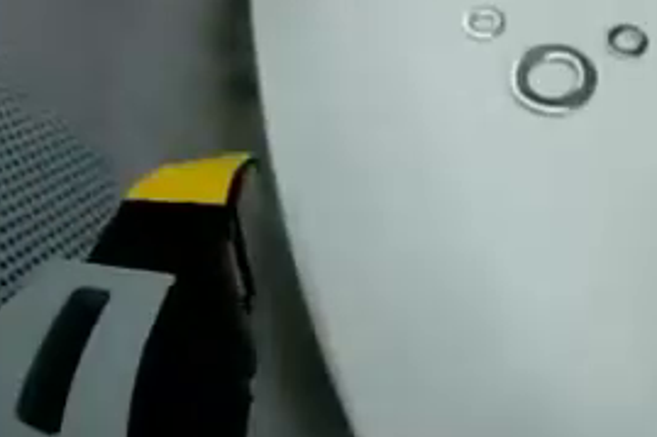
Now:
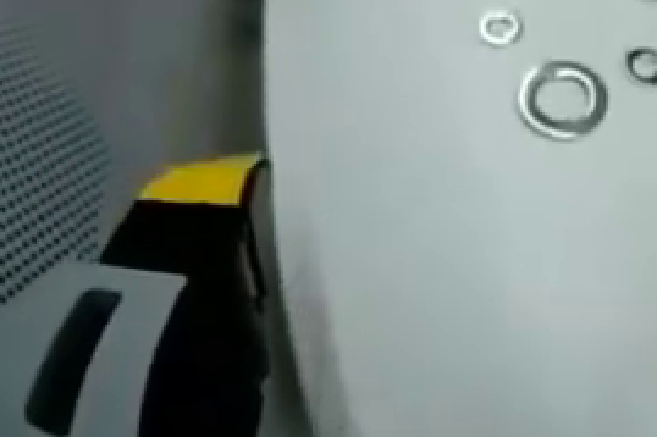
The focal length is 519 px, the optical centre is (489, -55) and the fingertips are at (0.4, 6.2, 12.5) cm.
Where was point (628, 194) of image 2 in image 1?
[628, 157]
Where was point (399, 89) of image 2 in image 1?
[392, 88]
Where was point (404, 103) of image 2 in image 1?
[398, 101]
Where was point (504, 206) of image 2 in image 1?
[508, 183]
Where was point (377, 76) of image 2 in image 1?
[369, 80]
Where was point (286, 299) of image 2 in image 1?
[307, 307]
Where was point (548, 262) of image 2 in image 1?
[559, 231]
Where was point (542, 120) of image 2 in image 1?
[534, 98]
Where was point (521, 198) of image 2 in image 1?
[524, 174]
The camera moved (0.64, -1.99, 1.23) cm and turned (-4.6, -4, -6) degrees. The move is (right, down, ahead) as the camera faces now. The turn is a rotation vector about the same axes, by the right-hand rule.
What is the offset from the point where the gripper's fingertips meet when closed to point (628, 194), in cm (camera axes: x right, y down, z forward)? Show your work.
Same point in image 1: (628, 157)
Lens distortion: too large to triangulate
Depth ≈ 16.9 cm
Right of the camera ≈ 5.1 cm
Down from the camera ≈ 9.1 cm
Offset = (right, down, depth) − fingertips = (5.1, 9.1, 16.9) − (0.4, 6.2, 12.5) = (4.7, 2.9, 4.4) cm
If I closed now, would that point be between the fingertips? no
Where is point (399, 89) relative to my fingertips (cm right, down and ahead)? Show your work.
Same point in image 1: (392, 88)
Lens distortion: small
Without the rotation = (392, 88) rotated by (4.6, 4, 6) degrees = (419, 34)
Disparity in y = 34 − 89 = -55 px
Pixels from centre = 34 − (-55) = 89 px
Depth = (focal length × move down − pixels from centre × move ahead) / disparity = (519 × (-1.99) − 89 × 1.23) / (-55) = (-1032.81 − 109.47) / (-55) = -1142.28 / (-55) = 20.8 cm
Right of the camera ≈ -3.7 cm
Down from the camera ≈ 6.0 cm
Offset = (right, down, depth) − fingertips = (-3.7, 6.0, 20.8) − (0.4, 6.2, 12.5) = (-4.1, -0.2, 8.3) cm
If I closed now, would that point be between the fingertips? no
